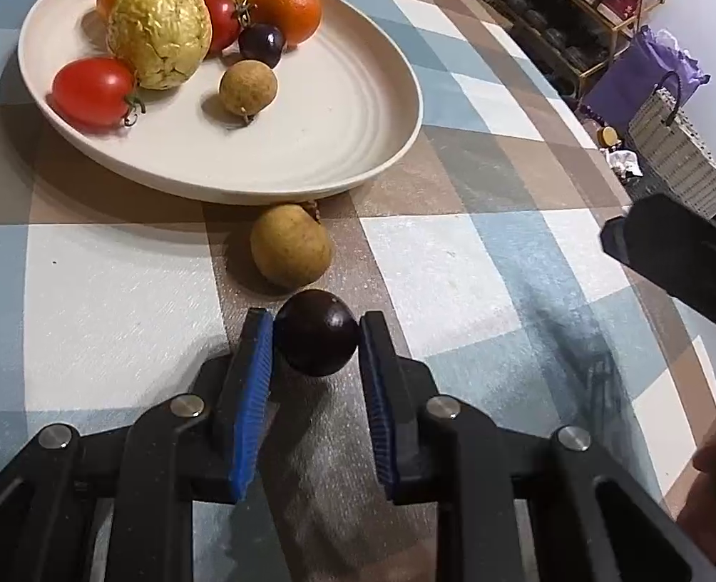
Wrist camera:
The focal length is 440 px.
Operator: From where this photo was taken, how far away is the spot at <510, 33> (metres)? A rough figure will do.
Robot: Estimated at 1.64m.
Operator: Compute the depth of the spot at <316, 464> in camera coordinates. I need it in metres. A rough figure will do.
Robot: Its depth is about 0.15m.
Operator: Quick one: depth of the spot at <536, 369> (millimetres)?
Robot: Its depth is about 217mm.
